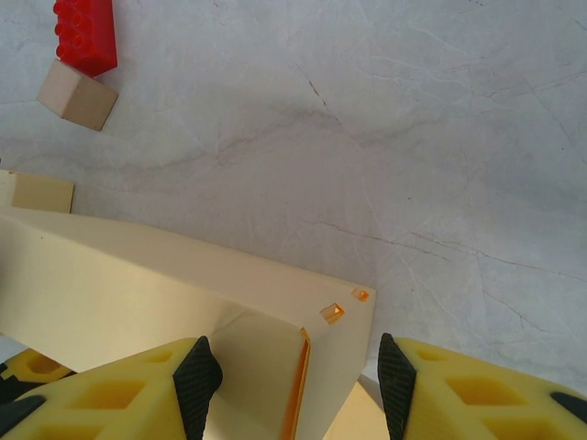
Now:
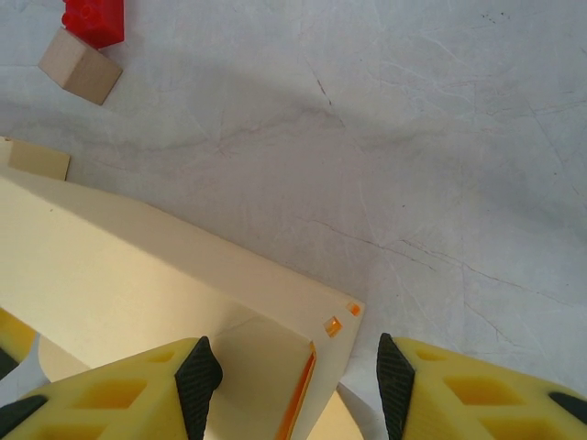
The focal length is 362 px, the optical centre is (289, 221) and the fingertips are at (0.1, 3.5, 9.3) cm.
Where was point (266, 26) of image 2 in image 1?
[254, 35]
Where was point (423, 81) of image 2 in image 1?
[415, 70]
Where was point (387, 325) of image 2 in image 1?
[405, 321]
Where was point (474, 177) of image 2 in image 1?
[479, 161]
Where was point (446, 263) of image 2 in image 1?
[459, 252]
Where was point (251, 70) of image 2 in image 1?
[243, 80]
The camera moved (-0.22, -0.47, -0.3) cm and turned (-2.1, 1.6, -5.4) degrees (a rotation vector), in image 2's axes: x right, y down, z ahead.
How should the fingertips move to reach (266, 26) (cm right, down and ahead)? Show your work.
In image 1: (254, 35)
Lens distortion: small, but the shift is too small to rely on once the turn is undone
Estimated depth ≈ 21.2 cm
Right of the camera ≈ -1.3 cm
Down from the camera ≈ -11.6 cm
Offset = (right, down, depth) - fingertips = (-1.3, -11.6, 21.2) - (0.1, 3.5, 9.3) = (-1.4, -15.1, 11.9) cm
Would closing now pinch that exact spot? no
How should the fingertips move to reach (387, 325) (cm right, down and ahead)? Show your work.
In image 1: (405, 321)
Lens distortion: small
Without the rotation = (405, 321) rotated by (2.1, -1.6, 5.4) degrees = (384, 316)
Shift in y = 316 - 325 = -9 px, too small to triangulate
Estimated depth ≈ 17.7 cm
Right of the camera = (x - centre x) * depth / focal length = (387 - 289) * 17.7 / 362 = 4.8 cm
Down from the camera = (y - centre y) * depth / focal length = (325 - 221) * 17.7 / 362 = 5.1 cm
Offset = (right, down, depth) - fingertips = (4.8, 5.1, 17.7) - (0.1, 3.5, 9.3) = (4.7, 1.6, 8.4) cm
Would closing now pinch that exact spot? no
